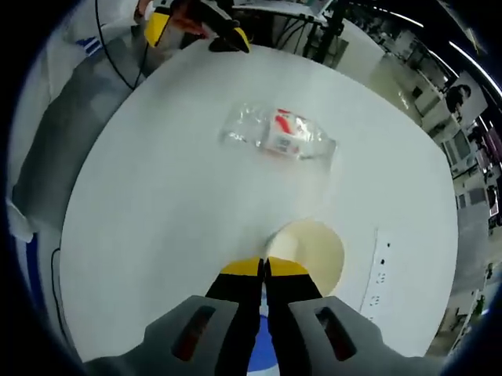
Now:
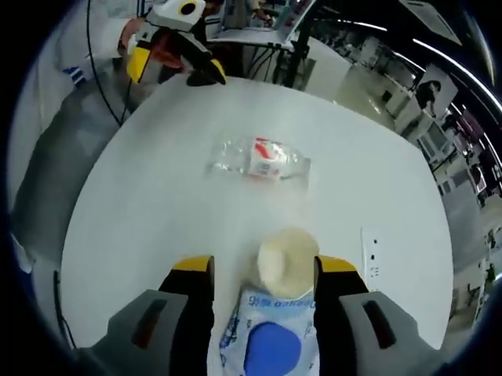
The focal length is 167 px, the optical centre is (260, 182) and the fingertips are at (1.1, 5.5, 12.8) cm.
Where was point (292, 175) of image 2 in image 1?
[314, 155]
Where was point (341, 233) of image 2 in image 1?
[356, 230]
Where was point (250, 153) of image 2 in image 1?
[269, 124]
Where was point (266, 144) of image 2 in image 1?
[288, 117]
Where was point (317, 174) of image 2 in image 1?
[341, 158]
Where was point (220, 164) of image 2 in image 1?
[234, 134]
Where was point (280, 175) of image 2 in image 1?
[300, 154]
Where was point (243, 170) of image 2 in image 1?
[259, 143]
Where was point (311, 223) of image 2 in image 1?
[327, 213]
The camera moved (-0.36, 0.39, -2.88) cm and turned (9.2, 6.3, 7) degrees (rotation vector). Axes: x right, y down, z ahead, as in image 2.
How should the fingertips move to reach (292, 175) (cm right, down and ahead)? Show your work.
Match in image 1: (314, 155)
Lens distortion: small
Without the rotation = (314, 155) rotated by (-9.2, -6.3, -7) degrees = (292, 177)
Disparity in y = 177 - 175 = 2 px, too small to triangulate
Depth by eye ≈ 26.3 cm
Right of the camera = (x - centre x) × depth / focal length = (292 - 260) × 26.3 / 167 = 5.0 cm
Down from the camera = (y - centre y) × depth / focal length = (175 - 182) × 26.3 / 167 = -1.1 cm
From the fingertips = (right, down, depth) - fingertips = (5.0, -1.1, 26.3) - (1.1, 5.5, 12.8) = (3.9, -6.6, 13.5) cm
Between the fingers? no
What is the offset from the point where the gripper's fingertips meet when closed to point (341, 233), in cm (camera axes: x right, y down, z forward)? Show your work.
Match in image 1: (356, 230)
Lens distortion: too large to triangulate
Depth by eye ≈ 25.4 cm
Right of the camera ≈ 14.1 cm
Down from the camera ≈ 8.9 cm
From the fingertips = (right, down, depth) - fingertips = (14.1, 8.9, 25.4) - (1.1, 5.5, 12.8) = (13.0, 3.4, 12.6) cm
Between the fingers? no
